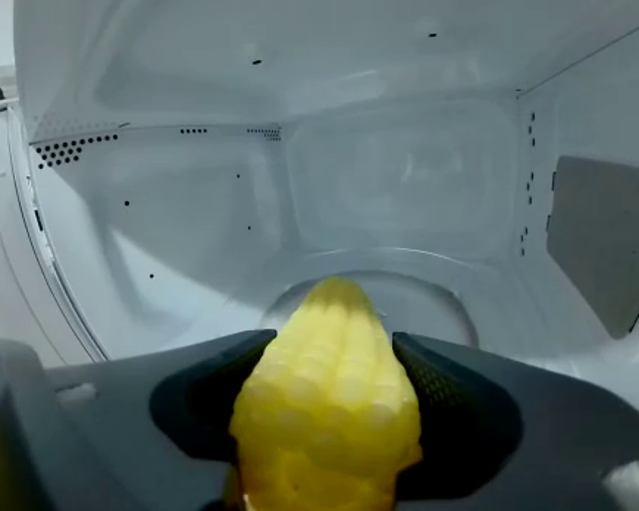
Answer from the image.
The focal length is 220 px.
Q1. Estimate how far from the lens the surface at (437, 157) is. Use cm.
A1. 19.7cm

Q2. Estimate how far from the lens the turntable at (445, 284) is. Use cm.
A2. 18.7cm

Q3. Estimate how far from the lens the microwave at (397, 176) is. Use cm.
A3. 22.6cm

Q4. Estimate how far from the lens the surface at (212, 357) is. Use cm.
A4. 6.6cm

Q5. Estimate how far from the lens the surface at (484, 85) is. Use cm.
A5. 12.8cm

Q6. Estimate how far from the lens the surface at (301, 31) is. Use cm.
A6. 9.0cm

